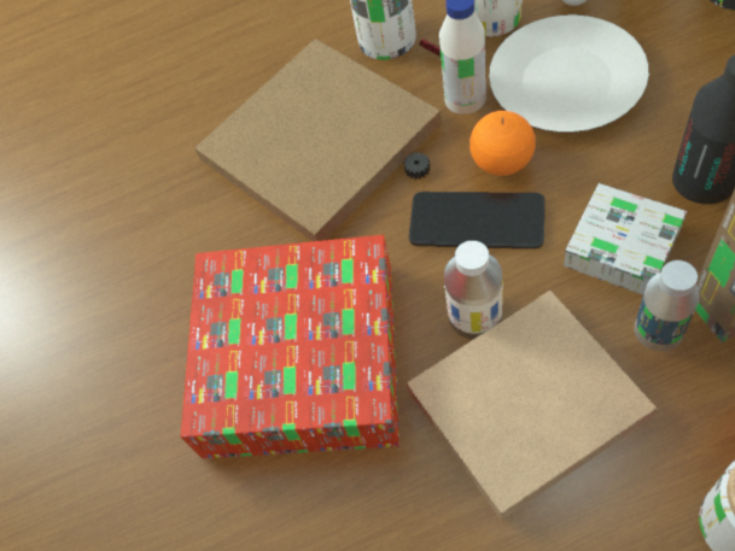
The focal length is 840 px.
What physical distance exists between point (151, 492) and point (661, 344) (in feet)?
1.716

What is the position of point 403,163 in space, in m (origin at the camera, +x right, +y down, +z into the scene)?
(0.042, -0.131, 0.995)

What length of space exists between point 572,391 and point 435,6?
1.860 ft

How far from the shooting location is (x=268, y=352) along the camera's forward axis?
32.27 inches

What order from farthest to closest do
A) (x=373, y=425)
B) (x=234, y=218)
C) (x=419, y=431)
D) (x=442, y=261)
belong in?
(x=234, y=218)
(x=442, y=261)
(x=419, y=431)
(x=373, y=425)

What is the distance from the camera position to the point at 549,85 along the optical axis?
40.06 inches

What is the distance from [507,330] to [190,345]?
31.7 cm

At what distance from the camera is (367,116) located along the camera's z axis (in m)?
1.005

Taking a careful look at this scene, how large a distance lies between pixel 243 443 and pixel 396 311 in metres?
0.216

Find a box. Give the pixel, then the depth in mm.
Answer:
(623, 238), 867 mm

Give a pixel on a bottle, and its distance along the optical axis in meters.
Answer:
(721,132), 0.814 meters

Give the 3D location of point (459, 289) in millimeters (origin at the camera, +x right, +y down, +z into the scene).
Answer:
(86, 14, 797)

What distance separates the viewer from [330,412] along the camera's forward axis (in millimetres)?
780

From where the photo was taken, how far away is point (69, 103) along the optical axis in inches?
44.22

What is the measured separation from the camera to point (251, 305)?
2.785ft

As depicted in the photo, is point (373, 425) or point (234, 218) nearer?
point (373, 425)

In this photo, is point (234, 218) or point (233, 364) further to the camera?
point (234, 218)

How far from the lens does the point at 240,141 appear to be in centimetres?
101.4

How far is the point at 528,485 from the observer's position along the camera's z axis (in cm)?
76.4
